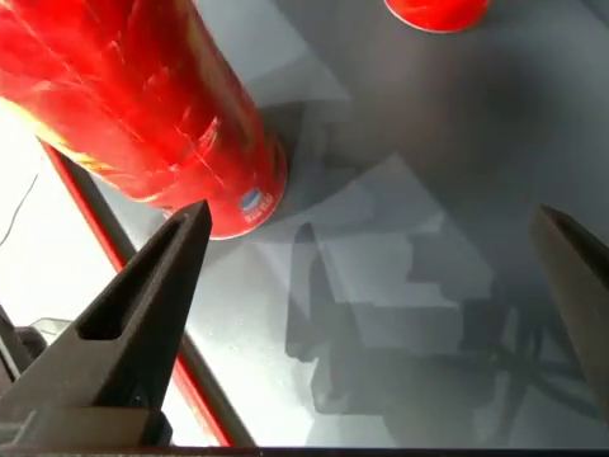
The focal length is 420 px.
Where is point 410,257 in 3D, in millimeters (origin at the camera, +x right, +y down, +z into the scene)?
(57, 15, 218)

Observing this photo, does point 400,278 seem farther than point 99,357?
Yes

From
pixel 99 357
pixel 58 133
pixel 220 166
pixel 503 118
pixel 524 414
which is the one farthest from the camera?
pixel 503 118

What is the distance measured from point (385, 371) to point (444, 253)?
69 millimetres

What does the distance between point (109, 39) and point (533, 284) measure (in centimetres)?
21.2

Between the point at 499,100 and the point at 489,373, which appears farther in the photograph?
the point at 499,100

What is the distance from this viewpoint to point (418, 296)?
0.695 ft

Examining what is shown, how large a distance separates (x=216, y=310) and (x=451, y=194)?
141 millimetres

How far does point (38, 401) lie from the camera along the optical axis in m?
0.068

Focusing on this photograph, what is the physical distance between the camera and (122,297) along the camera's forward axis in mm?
89

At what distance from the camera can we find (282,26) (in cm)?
26.2

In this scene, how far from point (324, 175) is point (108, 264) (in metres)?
0.125

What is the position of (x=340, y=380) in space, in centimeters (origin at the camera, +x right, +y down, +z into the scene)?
(1.8, 7.5, 20.3)

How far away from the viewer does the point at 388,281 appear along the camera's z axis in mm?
215

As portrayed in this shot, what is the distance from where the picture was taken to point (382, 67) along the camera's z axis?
0.250 meters

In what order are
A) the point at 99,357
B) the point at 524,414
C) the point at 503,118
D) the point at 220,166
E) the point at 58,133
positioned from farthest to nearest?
the point at 503,118 → the point at 524,414 → the point at 220,166 → the point at 58,133 → the point at 99,357

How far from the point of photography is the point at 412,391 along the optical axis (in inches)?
7.84

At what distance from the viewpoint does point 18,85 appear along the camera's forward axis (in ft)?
0.280

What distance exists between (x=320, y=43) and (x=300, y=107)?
4.6 cm

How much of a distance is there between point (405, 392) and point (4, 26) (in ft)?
0.646

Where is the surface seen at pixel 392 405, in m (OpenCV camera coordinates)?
(0.043, 0.086, 0.198)

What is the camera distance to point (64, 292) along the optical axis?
0.230 m

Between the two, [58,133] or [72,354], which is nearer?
[72,354]
